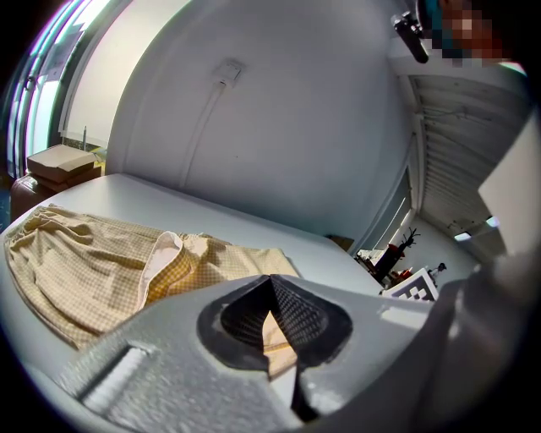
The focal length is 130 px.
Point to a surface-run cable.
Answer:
(210, 106)

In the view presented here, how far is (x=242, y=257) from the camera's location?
28.1 cm

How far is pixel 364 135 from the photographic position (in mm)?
687

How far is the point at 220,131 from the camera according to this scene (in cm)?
43.5

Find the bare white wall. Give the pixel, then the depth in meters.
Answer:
(321,151), 0.633 meters

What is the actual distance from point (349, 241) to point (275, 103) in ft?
4.680

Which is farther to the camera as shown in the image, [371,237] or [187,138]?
[371,237]

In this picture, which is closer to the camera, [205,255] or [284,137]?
[205,255]

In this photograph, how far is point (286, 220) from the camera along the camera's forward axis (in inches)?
29.60

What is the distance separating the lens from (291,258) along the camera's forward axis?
391mm

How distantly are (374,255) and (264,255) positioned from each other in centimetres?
395.7

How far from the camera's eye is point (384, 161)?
91.8 centimetres

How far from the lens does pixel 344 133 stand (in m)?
0.626

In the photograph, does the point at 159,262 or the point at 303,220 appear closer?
the point at 159,262

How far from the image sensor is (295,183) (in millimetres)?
662

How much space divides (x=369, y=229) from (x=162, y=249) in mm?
1909

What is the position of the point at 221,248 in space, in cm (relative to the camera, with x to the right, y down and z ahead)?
(-11.0, 8.1, 27.4)

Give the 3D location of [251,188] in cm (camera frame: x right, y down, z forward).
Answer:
(-8.5, -11.6, 58.6)

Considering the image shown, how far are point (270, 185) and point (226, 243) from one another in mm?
393
